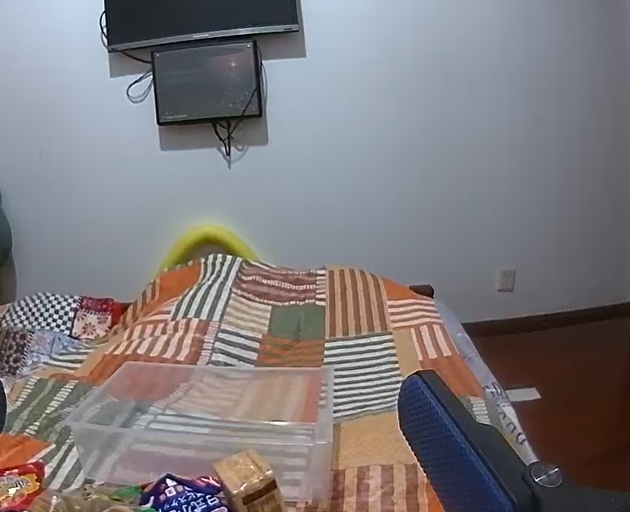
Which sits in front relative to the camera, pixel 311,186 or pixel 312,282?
pixel 312,282

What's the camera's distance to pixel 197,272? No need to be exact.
1.0 m

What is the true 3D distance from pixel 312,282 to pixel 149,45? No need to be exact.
1.1 m

